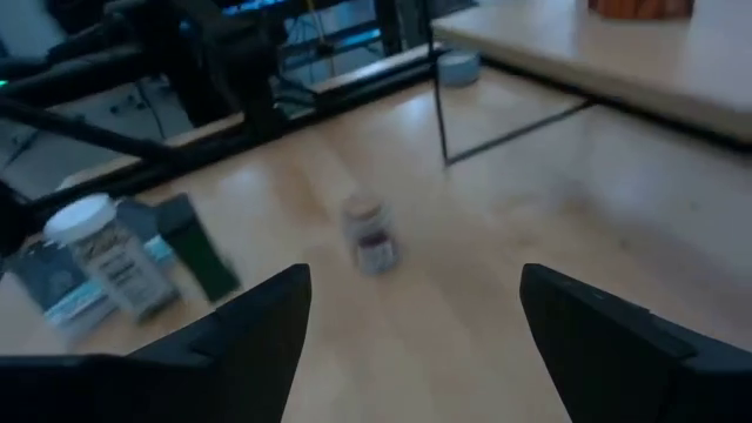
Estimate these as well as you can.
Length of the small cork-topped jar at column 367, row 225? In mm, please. approx. 67 mm
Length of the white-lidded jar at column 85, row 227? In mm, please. approx. 109 mm
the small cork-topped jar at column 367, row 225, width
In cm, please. approx. 3.4 cm
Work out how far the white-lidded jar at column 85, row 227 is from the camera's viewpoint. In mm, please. approx. 282 mm
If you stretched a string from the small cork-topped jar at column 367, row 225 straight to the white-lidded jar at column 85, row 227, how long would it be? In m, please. approx. 0.211 m
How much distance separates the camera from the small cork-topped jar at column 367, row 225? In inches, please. approx. 11.5 in
